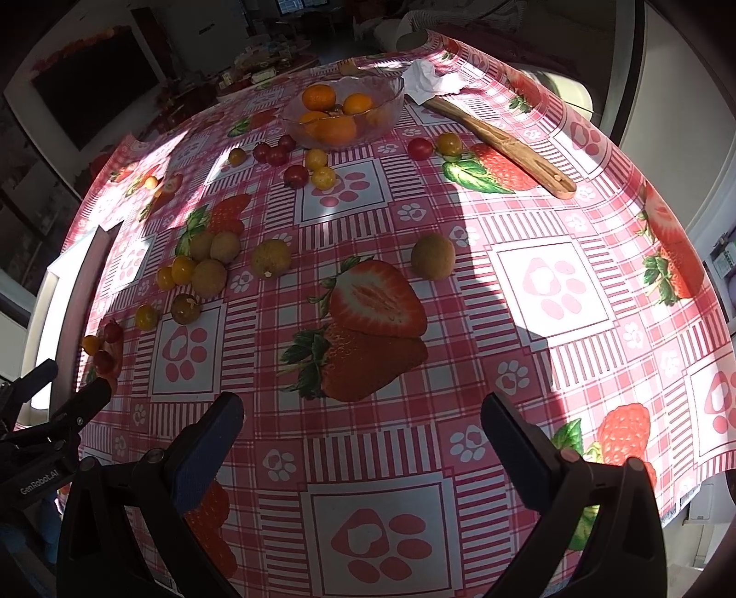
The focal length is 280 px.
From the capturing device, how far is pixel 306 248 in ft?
0.621

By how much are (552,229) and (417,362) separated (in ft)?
0.446

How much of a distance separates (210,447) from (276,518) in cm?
7.4

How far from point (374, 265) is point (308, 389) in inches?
3.23

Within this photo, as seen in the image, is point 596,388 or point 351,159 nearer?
point 596,388

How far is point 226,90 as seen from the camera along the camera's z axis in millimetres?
1268

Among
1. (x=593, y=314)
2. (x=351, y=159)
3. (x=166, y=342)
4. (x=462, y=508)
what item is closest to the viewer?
(x=462, y=508)

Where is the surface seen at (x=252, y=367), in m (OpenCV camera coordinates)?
(-0.064, 0.032, 0.156)

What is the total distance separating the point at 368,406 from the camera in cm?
13.5

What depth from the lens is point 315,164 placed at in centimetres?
22.0

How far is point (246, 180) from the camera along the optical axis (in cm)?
25.0

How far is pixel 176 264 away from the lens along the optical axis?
185 mm

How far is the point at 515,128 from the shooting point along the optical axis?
8.47 inches

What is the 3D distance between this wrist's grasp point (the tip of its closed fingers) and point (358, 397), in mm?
10

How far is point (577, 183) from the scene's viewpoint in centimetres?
16.8

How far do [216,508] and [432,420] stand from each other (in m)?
0.133

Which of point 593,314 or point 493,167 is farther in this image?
point 493,167

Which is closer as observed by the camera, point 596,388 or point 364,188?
point 596,388

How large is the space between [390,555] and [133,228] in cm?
43.8

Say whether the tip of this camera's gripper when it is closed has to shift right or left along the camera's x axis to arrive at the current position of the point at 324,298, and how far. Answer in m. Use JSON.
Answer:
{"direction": "left", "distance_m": 0.023}

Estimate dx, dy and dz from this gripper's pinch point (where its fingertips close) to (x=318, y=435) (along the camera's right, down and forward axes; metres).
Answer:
(-0.023, 0.025, 0.003)

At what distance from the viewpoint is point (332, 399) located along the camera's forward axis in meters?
0.140

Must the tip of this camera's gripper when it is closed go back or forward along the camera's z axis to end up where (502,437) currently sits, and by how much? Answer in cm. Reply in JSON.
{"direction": "back", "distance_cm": 4.6}

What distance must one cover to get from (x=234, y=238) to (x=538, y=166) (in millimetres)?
248

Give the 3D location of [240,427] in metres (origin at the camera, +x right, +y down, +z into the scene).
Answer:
(-0.048, 0.045, 0.099)

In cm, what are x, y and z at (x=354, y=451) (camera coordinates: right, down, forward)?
(-0.3, 6.6, 12.6)

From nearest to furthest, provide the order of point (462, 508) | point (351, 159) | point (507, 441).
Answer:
point (507, 441) < point (462, 508) < point (351, 159)
